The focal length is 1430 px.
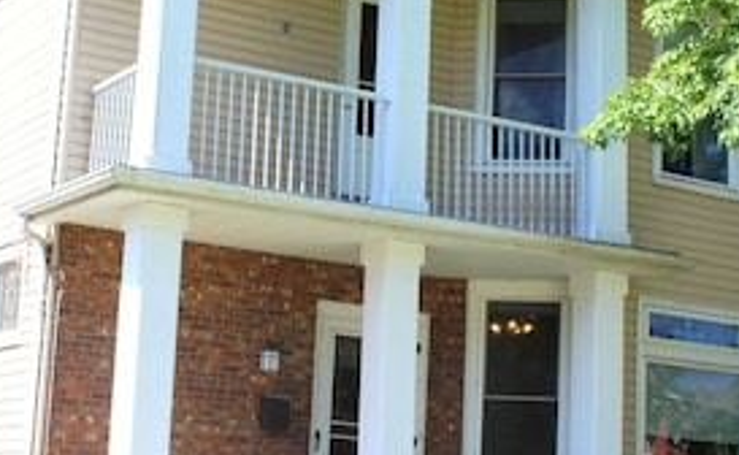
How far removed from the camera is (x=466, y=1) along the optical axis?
557 inches

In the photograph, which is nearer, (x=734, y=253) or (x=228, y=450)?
(x=228, y=450)

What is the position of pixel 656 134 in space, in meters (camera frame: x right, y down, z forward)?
(2.45, -0.80, 12.37)

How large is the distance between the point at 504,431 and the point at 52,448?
4.27 metres

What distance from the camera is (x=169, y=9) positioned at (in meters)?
10.8

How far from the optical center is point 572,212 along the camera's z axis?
13.3m

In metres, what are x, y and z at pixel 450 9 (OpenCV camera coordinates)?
(0.79, -2.14, 14.11)

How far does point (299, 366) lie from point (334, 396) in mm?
500

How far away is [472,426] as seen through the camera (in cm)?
1323

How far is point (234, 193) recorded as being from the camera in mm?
10659

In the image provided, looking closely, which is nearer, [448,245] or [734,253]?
[448,245]

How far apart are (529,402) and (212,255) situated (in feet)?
10.9

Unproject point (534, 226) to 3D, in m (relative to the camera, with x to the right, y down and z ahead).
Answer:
(1.52, -0.01, 13.28)

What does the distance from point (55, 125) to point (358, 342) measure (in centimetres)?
334

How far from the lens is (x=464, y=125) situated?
44.4 feet

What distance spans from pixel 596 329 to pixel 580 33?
2791 mm

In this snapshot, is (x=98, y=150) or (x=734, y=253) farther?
(x=734, y=253)

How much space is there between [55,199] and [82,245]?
0.63 metres

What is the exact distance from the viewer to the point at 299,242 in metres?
12.0

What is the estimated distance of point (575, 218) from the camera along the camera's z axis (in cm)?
1322

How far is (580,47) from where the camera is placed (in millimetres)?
13393
